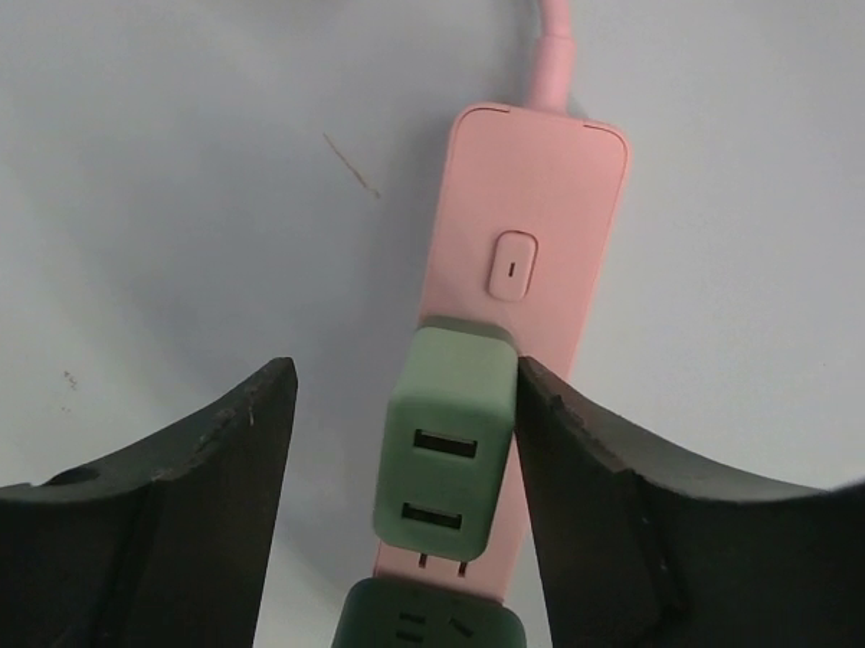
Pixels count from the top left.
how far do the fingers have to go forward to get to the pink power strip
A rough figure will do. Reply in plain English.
That'd be 2 cm.
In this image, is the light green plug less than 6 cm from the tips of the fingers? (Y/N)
Y
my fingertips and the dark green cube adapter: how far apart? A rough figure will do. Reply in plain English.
8 cm away.
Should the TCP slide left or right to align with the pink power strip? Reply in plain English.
Should be right.
